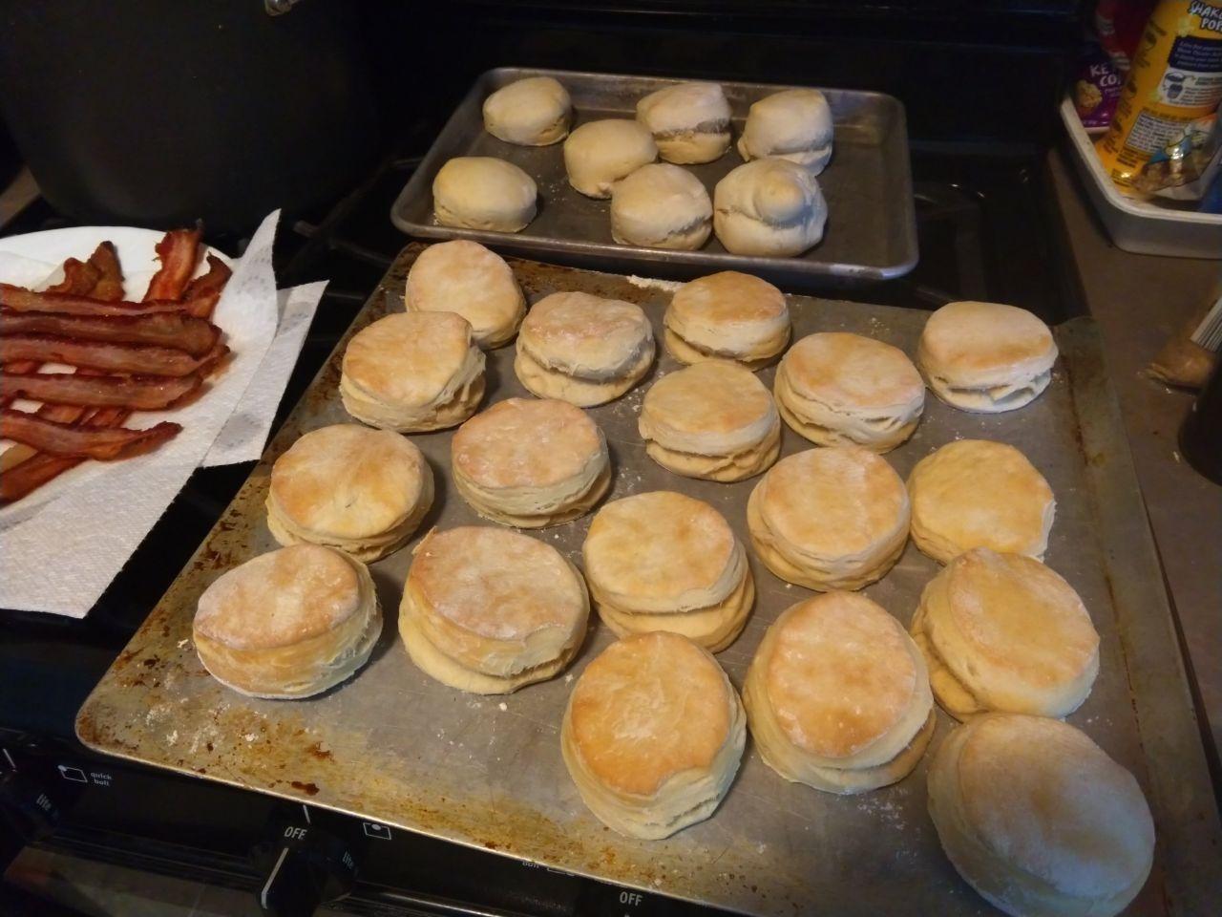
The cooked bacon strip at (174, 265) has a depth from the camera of 59.8 centimetres.
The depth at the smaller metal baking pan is 68.3 centimetres.
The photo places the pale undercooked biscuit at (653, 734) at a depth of 42.3 centimetres.
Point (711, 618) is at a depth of 47.0 centimetres.
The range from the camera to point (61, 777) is 44.9 centimetres.
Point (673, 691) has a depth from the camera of 43.3 centimetres.
